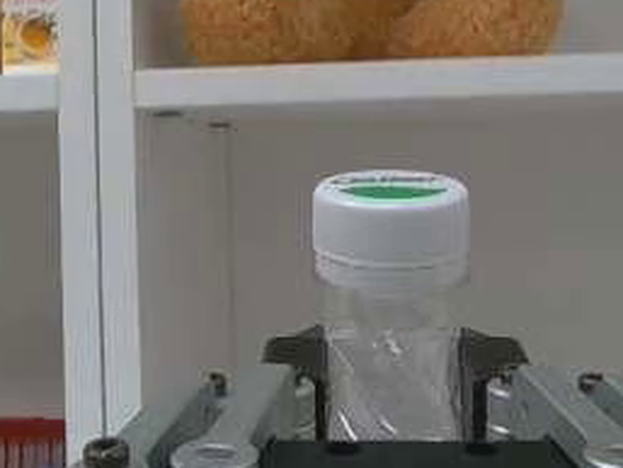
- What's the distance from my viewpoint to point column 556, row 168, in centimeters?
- approx. 67.6 centimeters
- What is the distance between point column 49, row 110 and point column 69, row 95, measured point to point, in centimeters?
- approx. 1.3 centimeters
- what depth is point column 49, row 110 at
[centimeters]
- approx. 47.1 centimeters
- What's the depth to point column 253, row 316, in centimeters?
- approx. 70.9 centimeters
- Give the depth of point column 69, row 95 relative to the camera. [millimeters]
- approx. 466 millimeters
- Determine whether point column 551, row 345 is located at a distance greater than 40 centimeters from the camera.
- yes
